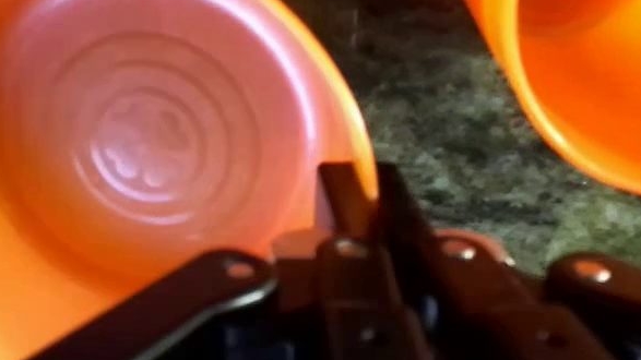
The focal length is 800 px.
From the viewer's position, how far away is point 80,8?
6.85 inches

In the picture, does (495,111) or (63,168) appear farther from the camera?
(495,111)

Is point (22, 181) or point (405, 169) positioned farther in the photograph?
point (405, 169)

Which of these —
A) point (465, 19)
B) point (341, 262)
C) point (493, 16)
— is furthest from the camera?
point (465, 19)

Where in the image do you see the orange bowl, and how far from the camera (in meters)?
(99,152), 0.192 meters

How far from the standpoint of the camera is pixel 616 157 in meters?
0.164

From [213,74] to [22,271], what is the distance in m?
0.067

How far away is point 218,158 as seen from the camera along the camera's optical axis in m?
0.193

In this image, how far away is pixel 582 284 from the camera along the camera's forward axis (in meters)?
0.124

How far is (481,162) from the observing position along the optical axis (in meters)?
0.247

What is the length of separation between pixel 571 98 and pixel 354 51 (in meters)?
0.062

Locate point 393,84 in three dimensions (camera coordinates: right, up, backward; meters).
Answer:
(0.020, 0.028, -0.235)

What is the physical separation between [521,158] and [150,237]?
114 millimetres

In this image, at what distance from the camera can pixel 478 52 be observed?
233 mm

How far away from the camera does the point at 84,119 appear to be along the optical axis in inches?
7.39

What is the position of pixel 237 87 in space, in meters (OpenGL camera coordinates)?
(-0.019, 0.021, -0.184)

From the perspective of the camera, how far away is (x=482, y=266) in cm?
12.9
